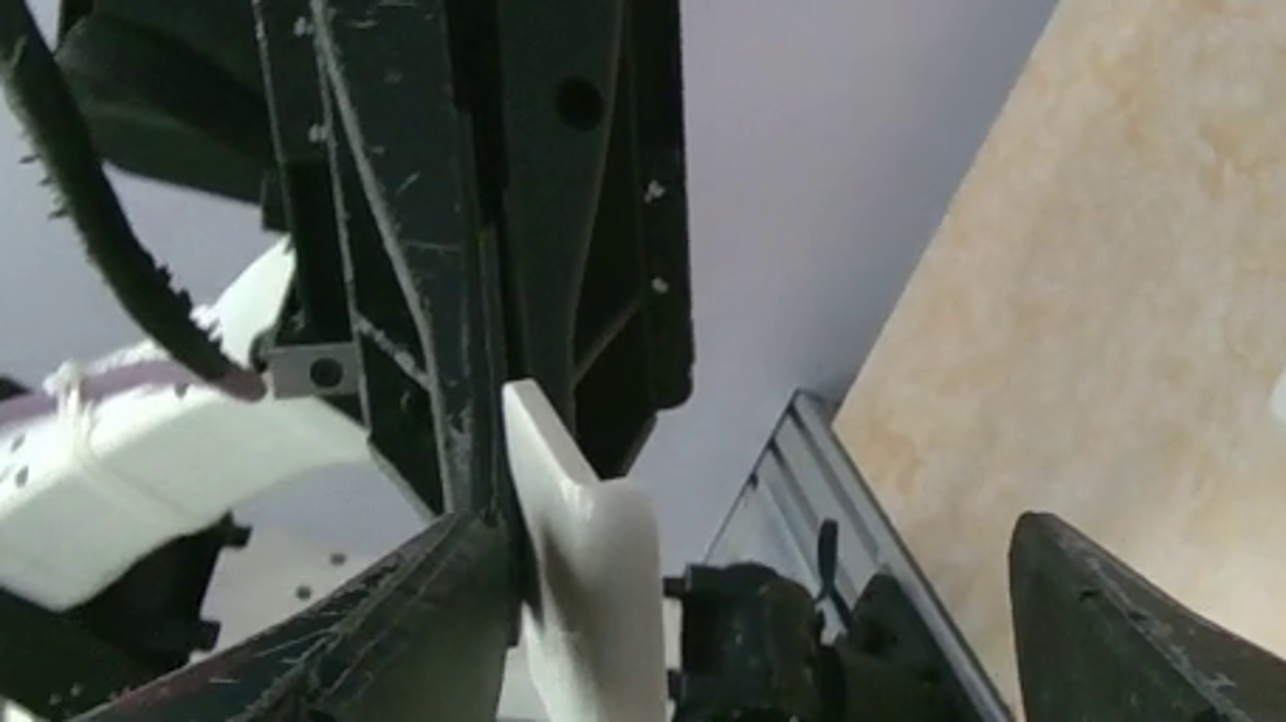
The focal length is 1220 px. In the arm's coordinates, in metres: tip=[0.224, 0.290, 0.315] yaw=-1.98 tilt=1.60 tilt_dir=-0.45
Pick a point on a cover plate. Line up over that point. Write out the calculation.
Cover plate: at (590, 599)
Going straight down, the gripper lands at: (752, 537)
Offset right in the picture ≈ -0.009 m
Offset up in the picture ≈ -0.010 m
Picture right, in the arm's axes = (cos(yaw), sin(yaw)) = (cos(-1.98), sin(-1.98)) = (-0.398, -0.917)
Picture up, in the arm's axes = (-sin(yaw), cos(yaw)) = (0.917, -0.398)
Move = offset right × picture right + offset up × picture up = -0.009 × (-0.398, -0.917) + (-0.010) × (0.917, -0.398) = (-0.006, 0.012) m
Target = tip + move = (0.224, 0.290) + (-0.006, 0.012) = (0.218, 0.302) m
Distance to move = √((-0.006)² + 0.012²) = 0.013 m
Lined up already (within 0.02 m)? 0.013 < 0.02, so yes
